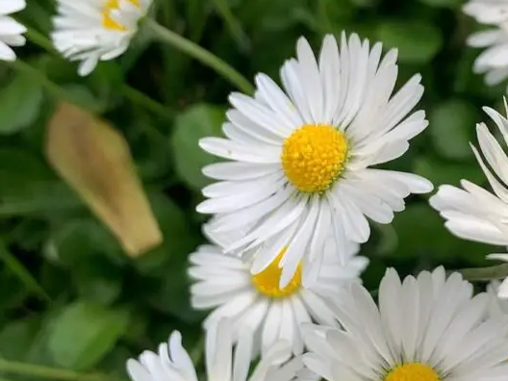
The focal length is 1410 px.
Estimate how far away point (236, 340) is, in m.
0.139
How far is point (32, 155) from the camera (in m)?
0.164
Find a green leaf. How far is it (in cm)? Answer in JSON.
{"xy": [190, 139], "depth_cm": 15.3}
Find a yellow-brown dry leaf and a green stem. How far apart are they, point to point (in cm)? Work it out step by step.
Yellow-brown dry leaf: at (103, 176), depth ~ 15.8 cm
Green stem: at (199, 55), depth ~ 14.3 cm
Difference across the image ~ 1.8 cm
Depth difference = 15.8 - 14.3 = 1.5 cm
Distance = sqrt(difference across the image**2 + depth difference**2) = sqrt(1.8**2 + 1.5**2) = 2.3 cm
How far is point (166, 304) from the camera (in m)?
0.161
